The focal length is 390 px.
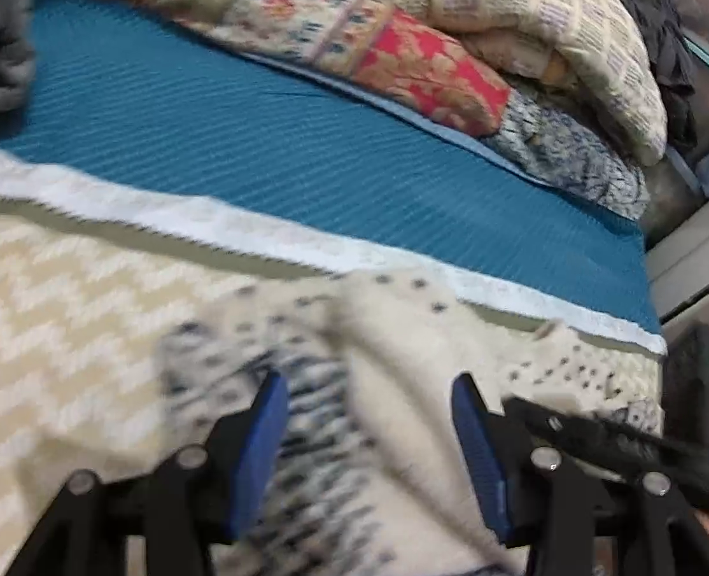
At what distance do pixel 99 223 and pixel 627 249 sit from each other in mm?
892

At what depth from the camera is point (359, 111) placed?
18.44 inches

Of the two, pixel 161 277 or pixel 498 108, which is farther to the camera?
pixel 498 108

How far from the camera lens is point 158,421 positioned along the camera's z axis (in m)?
0.192

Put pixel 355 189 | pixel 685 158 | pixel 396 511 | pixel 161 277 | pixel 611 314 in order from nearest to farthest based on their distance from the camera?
pixel 396 511 → pixel 161 277 → pixel 355 189 → pixel 611 314 → pixel 685 158

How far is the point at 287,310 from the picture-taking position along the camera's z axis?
0.242 metres

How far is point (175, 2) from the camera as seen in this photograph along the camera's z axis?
0.357 m

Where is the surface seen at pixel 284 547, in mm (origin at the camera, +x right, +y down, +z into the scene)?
(-34, 122, 153)

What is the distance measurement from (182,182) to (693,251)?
1.008 m

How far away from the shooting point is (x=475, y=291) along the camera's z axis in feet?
1.252

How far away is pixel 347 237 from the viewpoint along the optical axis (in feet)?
1.114

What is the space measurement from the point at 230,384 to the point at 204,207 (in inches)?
6.15

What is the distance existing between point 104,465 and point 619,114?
849 millimetres

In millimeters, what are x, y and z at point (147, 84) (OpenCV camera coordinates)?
(-213, -209, 322)

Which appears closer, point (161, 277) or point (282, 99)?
point (161, 277)

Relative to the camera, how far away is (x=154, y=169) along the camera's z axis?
11.02 inches

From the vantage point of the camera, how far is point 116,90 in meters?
0.299
